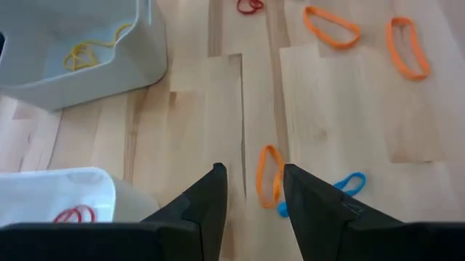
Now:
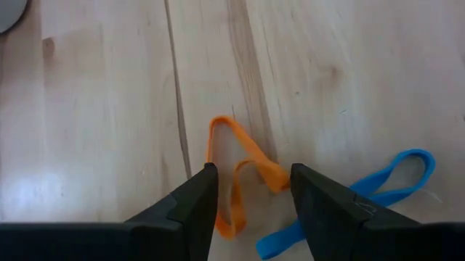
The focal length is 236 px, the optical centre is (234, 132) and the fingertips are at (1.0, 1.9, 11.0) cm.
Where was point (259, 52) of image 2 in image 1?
[287, 117]
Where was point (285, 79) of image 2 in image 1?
[300, 132]
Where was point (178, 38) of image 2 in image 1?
[246, 103]
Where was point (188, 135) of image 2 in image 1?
[246, 154]
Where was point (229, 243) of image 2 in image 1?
[265, 211]
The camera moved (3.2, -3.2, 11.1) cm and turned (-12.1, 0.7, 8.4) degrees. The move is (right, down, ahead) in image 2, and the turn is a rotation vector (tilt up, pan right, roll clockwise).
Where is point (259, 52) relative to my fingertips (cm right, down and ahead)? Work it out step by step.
In image 1: (287, 117)
Lens distortion: small, but the shift is too small to rely on once the turn is undone
Depth ≈ 11.8 cm
Right of the camera = (x - centre x) · depth / focal length = (259 - 234) · 11.8 / 236 = 1.2 cm
Down from the camera = (y - centre y) · depth / focal length = (52 - 132) · 11.8 / 236 = -4.0 cm
From the fingertips = (right, down, depth) - fingertips = (1.2, -4.0, 11.8) - (1.0, 1.9, 11.0) = (0.2, -5.9, 0.8) cm
Is that point where the fingertips would close? no
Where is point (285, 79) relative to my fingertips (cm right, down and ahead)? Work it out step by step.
In image 1: (300, 132)
Lens distortion: small
Corrected for the turn = (300, 132) rotated by (12.1, -0.7, -8.4) degrees = (294, 72)
Shift in x = 294 - 285 = 9 px, too small to triangulate
Depth ≈ 11.4 cm
Right of the camera = (x - centre x) · depth / focal length = (285 - 234) · 11.4 / 236 = 2.5 cm
Down from the camera = (y - centre y) · depth / focal length = (79 - 132) · 11.4 / 236 = -2.6 cm
From the fingertips = (right, down, depth) - fingertips = (2.5, -2.6, 11.4) - (1.0, 1.9, 11.0) = (1.5, -4.5, 0.4) cm
Is that point where the fingertips would close? no
